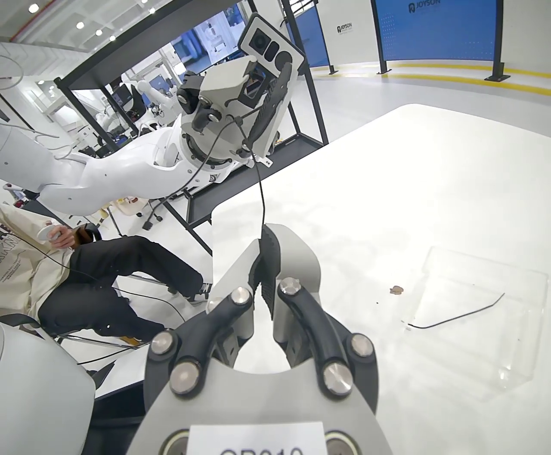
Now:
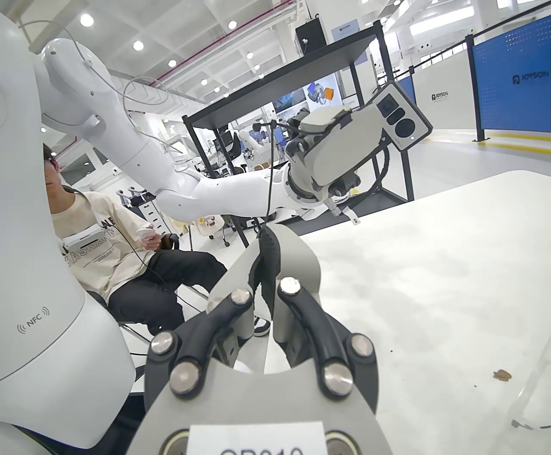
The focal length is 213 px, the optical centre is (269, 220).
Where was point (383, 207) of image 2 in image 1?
[303, 154]
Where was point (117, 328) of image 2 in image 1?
[57, 347]
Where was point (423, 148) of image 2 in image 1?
[334, 85]
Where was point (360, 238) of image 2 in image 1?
[282, 191]
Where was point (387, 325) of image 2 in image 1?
hidden
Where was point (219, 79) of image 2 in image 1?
[99, 19]
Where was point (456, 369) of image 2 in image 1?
[362, 288]
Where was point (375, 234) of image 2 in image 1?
[295, 185]
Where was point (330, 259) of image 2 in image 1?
[258, 218]
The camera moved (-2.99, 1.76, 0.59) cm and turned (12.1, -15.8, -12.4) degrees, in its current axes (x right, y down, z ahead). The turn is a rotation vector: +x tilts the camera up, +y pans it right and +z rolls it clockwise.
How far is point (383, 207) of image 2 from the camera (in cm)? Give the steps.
Match in image 1: (303, 154)
Lens distortion: small
Corrected for the turn = (303, 154) rotated by (-12.1, 15.8, 12.4) degrees = (374, 213)
Parallax in x = 374 - 383 = -9 px, too small to triangulate
Depth ≈ 76.3 cm
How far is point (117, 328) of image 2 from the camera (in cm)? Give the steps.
Match in image 1: (57, 347)
Lens distortion: too large to triangulate
Depth ≈ 32.8 cm
